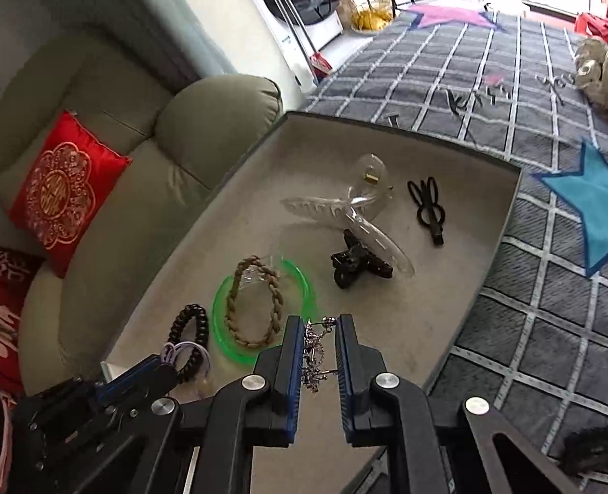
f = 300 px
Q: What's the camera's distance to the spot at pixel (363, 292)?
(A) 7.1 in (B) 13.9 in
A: (A) 7.1 in
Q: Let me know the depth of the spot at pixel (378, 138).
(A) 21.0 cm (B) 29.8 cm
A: (A) 21.0 cm
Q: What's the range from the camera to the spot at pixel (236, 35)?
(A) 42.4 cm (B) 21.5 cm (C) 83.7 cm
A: (C) 83.7 cm
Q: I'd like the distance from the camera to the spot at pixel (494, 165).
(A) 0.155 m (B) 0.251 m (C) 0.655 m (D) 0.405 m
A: (A) 0.155 m
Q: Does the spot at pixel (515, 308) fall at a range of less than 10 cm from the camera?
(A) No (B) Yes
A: (A) No
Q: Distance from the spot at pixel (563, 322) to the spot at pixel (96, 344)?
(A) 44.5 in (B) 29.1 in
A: (B) 29.1 in
